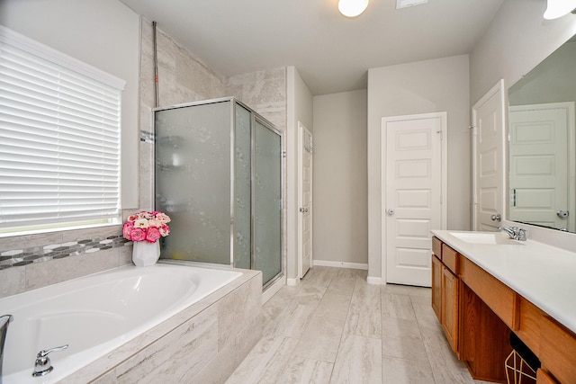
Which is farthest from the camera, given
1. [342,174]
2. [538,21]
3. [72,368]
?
[342,174]

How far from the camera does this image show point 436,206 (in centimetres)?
286

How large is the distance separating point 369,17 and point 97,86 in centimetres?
227

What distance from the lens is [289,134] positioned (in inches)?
120

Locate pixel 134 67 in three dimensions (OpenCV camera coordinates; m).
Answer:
(-1.26, -1.02, 2.02)

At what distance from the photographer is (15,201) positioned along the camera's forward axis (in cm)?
136

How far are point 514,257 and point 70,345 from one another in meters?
2.31

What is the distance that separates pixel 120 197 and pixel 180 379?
1.41m

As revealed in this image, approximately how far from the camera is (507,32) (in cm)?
195

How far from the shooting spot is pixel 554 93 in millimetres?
1373

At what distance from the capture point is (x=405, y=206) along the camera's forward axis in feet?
9.73

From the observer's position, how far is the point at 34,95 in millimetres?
1438

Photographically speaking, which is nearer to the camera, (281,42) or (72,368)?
(72,368)

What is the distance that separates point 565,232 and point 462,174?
1612mm

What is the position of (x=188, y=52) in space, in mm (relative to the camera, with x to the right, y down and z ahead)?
(-1083, -1520, 2674)

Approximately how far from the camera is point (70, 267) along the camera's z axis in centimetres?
158

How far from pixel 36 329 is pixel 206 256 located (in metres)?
1.03

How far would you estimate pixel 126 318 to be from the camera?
1547 millimetres

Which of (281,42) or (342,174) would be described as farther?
(342,174)

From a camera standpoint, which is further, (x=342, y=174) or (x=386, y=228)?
(x=342, y=174)

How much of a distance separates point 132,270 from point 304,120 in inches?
106

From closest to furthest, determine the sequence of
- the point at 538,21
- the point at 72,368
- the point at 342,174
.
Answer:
the point at 72,368
the point at 538,21
the point at 342,174

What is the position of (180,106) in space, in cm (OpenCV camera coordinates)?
(-93, -74, 213)
